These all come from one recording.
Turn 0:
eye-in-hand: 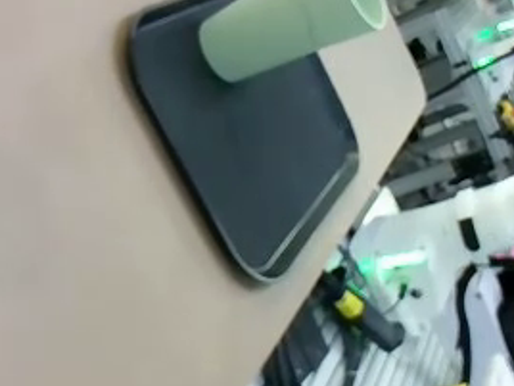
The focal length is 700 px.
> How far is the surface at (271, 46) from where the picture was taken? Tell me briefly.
61.1 cm from the camera.
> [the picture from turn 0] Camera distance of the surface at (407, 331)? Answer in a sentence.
It's roughly 109.6 cm from the lens.
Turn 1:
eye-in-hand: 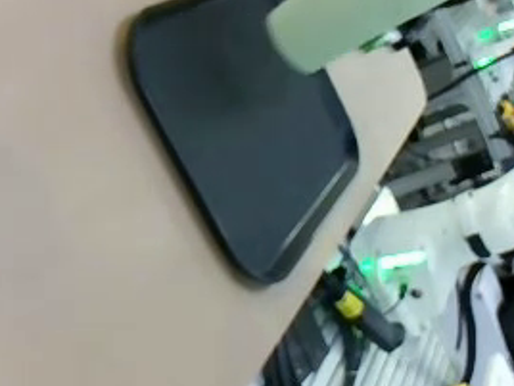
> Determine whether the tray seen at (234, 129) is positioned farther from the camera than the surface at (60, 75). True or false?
true
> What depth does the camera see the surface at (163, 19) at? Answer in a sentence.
That's 61.1 cm.
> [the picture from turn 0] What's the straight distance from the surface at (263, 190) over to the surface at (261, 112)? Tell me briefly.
Around 8.9 cm, point to point.
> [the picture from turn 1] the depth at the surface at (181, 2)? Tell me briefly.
Close to 61.8 cm.
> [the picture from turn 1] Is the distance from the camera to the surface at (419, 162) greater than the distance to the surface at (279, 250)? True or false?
true
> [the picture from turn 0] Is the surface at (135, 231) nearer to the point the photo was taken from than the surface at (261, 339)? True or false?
true
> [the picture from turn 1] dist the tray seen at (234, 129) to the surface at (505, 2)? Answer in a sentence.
That's roughly 210.2 cm.
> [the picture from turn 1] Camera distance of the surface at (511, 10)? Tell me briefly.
Approximately 253.1 cm.
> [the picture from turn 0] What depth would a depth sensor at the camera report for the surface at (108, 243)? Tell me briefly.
Estimated at 47.7 cm.
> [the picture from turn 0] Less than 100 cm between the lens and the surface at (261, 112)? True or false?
true
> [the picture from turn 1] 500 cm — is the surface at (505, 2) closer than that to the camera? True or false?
true
